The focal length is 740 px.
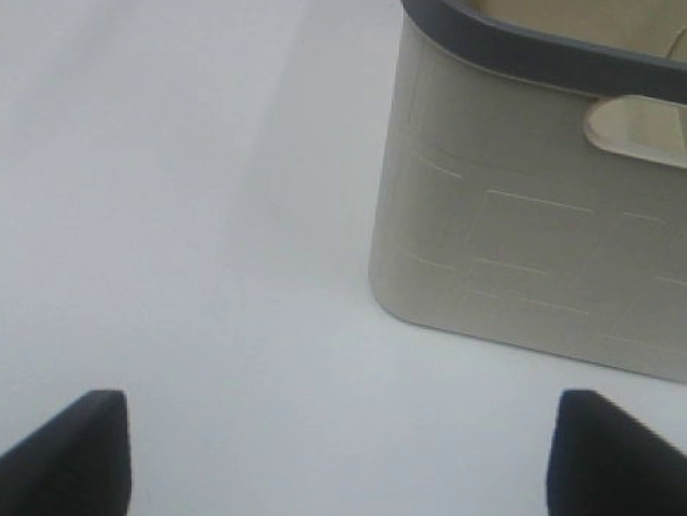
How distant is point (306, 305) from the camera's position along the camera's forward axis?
1.444 ft

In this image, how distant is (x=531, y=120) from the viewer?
0.30 metres

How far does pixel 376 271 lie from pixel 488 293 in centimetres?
6.9

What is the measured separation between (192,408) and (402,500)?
0.388ft

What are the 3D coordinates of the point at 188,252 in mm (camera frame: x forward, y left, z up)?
(453, 95, 4)

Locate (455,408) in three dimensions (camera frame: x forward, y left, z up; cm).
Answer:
(41.0, -6.2, -8.3)

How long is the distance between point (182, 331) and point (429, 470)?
15.5 cm

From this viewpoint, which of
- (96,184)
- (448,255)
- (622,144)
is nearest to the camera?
(622,144)

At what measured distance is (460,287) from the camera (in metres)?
0.40

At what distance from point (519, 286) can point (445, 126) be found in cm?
11.3

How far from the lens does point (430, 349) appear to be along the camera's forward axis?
17.00 inches

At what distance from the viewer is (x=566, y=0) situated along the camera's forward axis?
53.5 centimetres

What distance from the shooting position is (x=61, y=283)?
1.405ft

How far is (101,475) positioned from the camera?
0.10 m

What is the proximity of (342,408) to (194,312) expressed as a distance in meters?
0.10

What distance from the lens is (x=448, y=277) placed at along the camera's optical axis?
0.39 meters

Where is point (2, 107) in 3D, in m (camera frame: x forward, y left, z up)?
(0.509, 0.234, 0.103)

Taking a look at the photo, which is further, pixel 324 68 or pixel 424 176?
pixel 324 68

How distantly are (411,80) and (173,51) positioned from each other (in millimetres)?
308

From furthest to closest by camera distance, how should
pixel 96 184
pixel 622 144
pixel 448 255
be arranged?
pixel 96 184 → pixel 448 255 → pixel 622 144

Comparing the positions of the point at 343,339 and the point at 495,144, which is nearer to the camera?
the point at 495,144

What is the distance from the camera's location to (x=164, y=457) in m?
0.37
